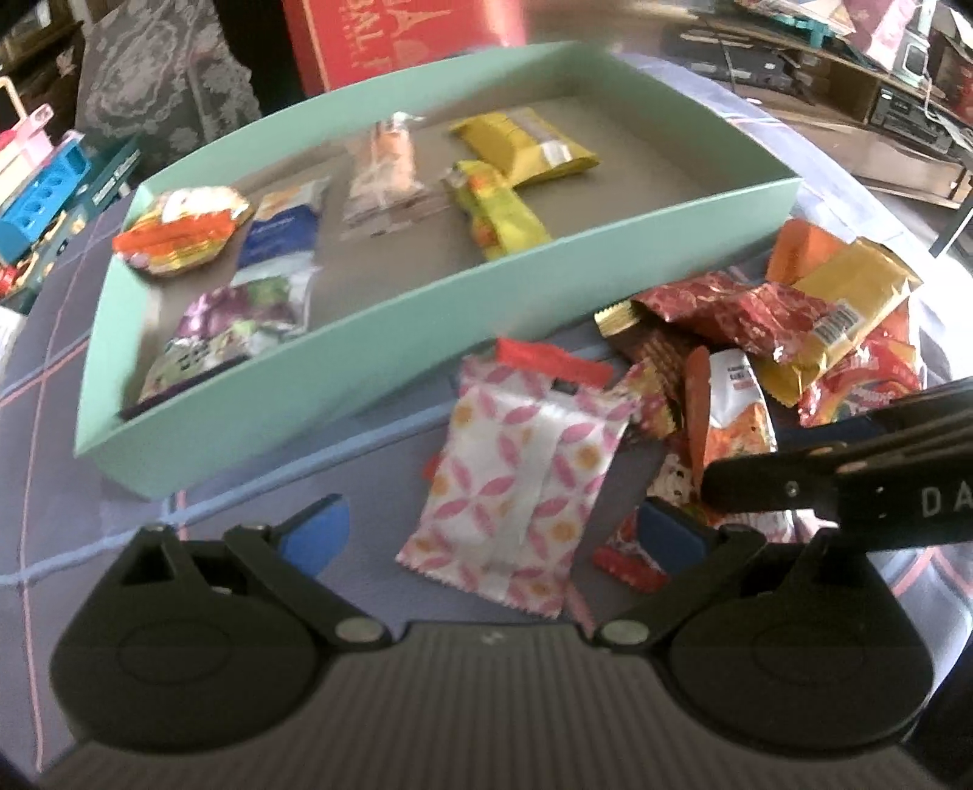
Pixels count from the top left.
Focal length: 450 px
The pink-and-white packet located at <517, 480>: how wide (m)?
0.056 m
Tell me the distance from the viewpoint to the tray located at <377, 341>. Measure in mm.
161 mm
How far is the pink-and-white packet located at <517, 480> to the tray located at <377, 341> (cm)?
7.0 cm
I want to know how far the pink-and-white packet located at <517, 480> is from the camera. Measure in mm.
150 mm
